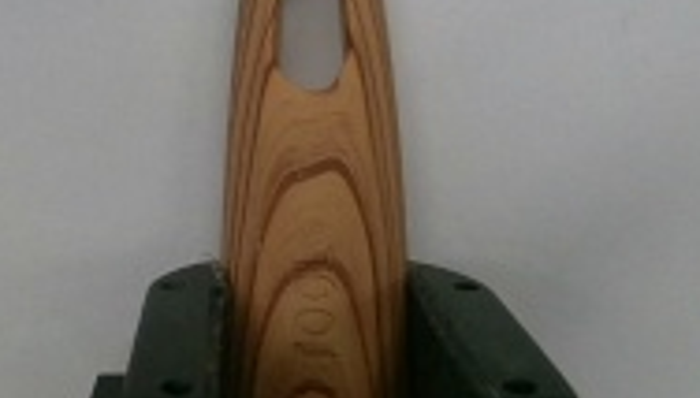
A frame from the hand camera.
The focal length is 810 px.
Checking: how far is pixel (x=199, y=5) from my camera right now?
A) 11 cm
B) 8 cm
A)
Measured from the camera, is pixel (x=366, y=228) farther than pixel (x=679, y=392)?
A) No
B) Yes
A)
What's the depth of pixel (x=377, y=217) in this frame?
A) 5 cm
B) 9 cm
B)
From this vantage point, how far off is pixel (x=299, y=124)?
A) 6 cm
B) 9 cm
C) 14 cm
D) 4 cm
B)
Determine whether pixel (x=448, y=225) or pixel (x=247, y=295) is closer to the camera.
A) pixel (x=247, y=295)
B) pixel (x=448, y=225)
A)
